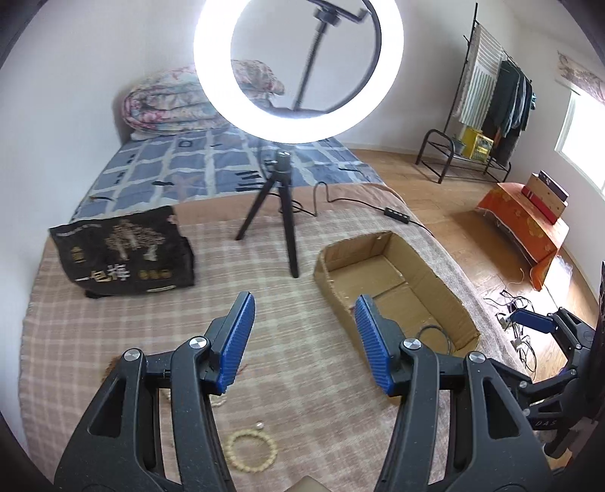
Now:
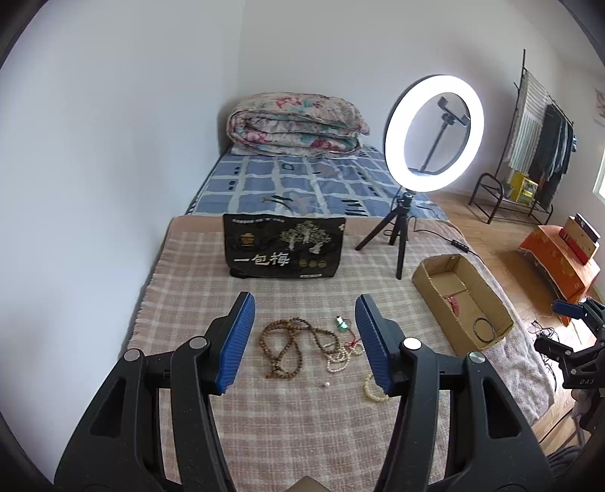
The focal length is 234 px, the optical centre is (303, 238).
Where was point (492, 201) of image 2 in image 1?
[442, 159]
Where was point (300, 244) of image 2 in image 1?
[131, 251]
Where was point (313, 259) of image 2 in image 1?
[153, 268]
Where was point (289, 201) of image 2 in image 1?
[170, 186]
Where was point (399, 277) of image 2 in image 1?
[295, 274]
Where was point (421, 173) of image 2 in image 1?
[295, 113]
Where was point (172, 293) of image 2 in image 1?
[42, 324]
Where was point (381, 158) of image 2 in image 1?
hidden
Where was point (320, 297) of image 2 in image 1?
[171, 319]
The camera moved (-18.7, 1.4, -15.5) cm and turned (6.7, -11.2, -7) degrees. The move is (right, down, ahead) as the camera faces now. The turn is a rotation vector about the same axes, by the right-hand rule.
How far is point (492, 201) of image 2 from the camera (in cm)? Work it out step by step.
Match in image 1: (442, 159)
Lens distortion: too large to triangulate
Estimated depth ≈ 194.3 cm
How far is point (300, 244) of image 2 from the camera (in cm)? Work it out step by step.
Match in image 1: (131, 251)
Lens distortion: too large to triangulate
Estimated depth ≈ 46.3 cm
